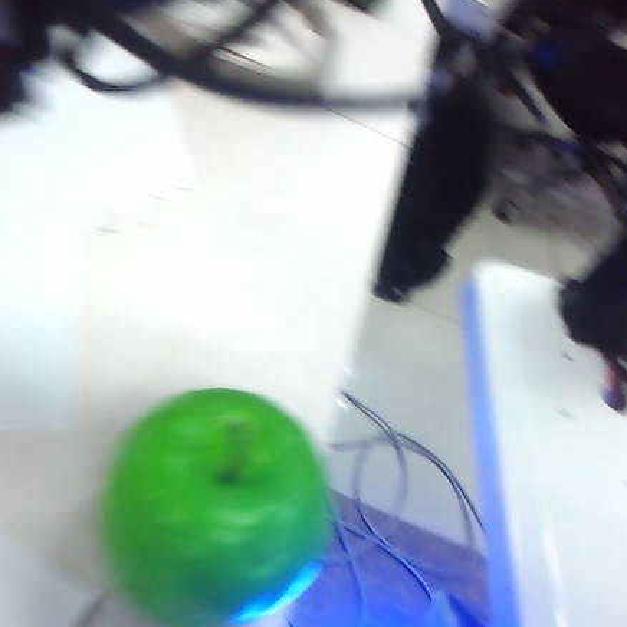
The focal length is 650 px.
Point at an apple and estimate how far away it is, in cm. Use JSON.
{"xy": [217, 525], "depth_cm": 19.5}
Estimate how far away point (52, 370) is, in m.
0.291
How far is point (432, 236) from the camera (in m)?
1.528
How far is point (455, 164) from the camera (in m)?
1.430
